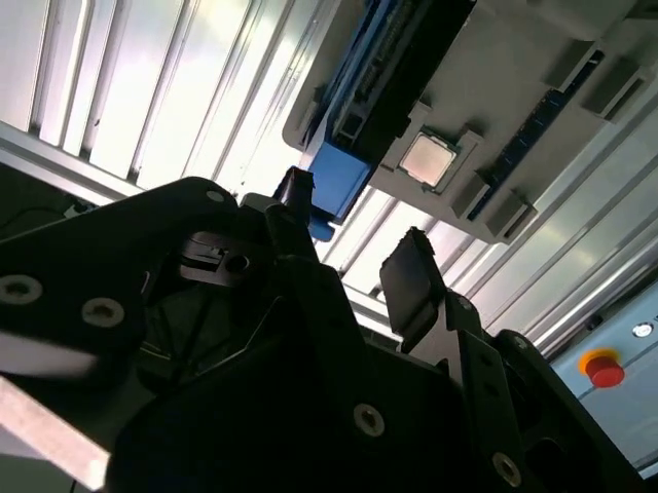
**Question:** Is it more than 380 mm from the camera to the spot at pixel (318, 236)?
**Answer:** No

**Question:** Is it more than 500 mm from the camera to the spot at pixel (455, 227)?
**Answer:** No

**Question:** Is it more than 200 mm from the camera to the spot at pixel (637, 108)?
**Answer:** Yes

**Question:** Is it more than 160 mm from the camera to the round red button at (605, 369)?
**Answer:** Yes

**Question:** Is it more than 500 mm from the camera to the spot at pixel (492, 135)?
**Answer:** No

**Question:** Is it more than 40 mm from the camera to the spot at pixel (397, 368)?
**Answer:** Yes

